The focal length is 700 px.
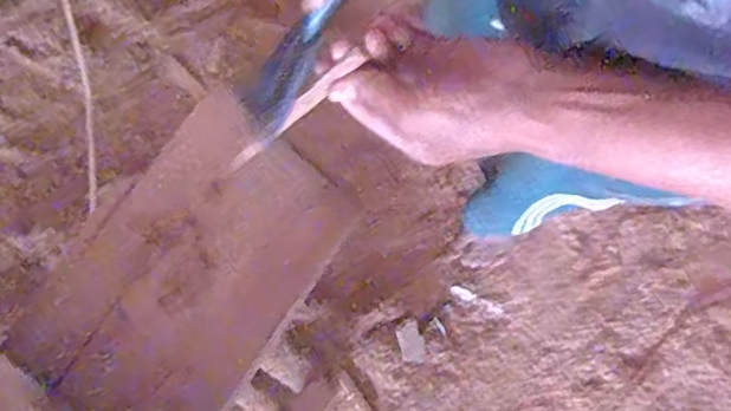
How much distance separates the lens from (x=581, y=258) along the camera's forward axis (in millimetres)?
1205

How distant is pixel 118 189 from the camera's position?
50.9 centimetres

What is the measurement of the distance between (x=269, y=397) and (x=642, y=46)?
0.914 meters

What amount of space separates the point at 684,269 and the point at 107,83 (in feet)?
3.388

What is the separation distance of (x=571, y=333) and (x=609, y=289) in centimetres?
10.1

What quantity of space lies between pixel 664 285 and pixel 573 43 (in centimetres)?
94.0

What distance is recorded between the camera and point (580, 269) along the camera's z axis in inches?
47.29

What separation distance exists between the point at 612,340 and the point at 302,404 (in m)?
0.535

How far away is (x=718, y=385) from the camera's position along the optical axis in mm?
1165

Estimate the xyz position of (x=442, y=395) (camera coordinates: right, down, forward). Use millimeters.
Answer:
(130, 318, 1168)

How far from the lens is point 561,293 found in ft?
3.935

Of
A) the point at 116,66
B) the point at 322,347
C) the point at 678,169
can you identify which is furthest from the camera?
the point at 322,347

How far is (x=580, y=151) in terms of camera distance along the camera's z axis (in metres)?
0.377

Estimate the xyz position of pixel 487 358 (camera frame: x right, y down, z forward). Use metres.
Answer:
(0.209, 0.261, 1.187)

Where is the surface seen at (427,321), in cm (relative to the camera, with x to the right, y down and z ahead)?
(10.6, 19.9, 118.7)

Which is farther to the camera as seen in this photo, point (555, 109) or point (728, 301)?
point (728, 301)

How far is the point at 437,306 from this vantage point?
1.195m

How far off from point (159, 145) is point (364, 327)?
2.369 feet

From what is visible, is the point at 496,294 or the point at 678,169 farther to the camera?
the point at 496,294

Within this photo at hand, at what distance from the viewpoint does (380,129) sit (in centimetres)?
45.0

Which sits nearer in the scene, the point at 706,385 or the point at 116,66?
the point at 116,66

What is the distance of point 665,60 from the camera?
0.345 m

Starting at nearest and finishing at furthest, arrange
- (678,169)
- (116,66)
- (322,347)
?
(678,169)
(116,66)
(322,347)
